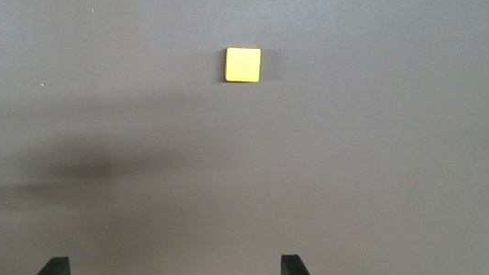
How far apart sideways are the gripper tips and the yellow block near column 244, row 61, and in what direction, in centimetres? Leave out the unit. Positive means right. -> 8.3
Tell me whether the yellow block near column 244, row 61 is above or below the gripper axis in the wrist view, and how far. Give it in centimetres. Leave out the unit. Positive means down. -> -12.2
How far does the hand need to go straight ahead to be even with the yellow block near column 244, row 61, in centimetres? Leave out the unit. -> 40.1
